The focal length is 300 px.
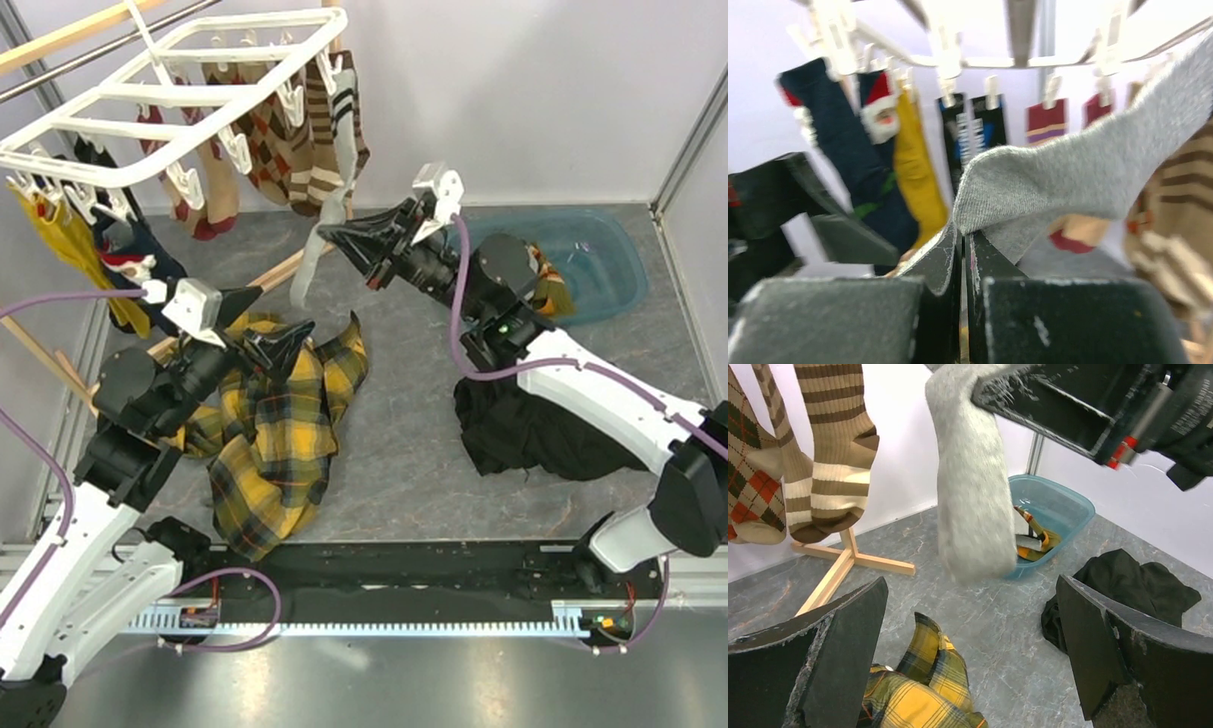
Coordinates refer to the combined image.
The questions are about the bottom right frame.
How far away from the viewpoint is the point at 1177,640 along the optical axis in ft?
0.23

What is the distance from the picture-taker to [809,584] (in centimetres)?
57.6

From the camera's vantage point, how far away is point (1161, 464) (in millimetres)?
723

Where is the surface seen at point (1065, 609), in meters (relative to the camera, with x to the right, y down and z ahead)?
(0.041, 0.028, 0.134)

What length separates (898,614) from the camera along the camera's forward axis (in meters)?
0.54

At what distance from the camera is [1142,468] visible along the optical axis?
2.493 ft

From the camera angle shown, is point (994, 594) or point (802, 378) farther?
point (994, 594)

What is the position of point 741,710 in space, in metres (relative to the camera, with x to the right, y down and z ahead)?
(-0.048, 0.033, 0.060)

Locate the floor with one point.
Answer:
[972, 584]

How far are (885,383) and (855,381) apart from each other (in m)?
0.31

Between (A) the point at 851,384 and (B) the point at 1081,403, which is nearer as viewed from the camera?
(B) the point at 1081,403

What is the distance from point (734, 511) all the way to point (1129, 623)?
501 mm

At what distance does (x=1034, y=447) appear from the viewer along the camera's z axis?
981 millimetres

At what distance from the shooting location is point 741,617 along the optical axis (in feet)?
1.67

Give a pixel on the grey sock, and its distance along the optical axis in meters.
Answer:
(970,492), 0.160 meters

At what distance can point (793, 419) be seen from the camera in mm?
514

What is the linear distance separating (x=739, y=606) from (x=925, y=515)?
433mm

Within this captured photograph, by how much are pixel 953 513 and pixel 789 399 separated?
50.2cm

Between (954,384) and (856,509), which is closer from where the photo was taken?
(954,384)
